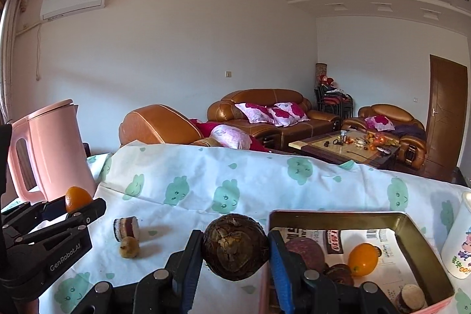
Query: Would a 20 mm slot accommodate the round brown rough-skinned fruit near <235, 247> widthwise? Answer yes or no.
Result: No
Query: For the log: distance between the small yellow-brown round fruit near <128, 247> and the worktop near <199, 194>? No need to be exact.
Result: The 3D distance between the small yellow-brown round fruit near <128, 247> and the worktop comes to 156 mm.
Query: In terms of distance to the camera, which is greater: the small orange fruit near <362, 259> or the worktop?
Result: As for the small orange fruit near <362, 259> and the worktop, the farther away is the worktop.
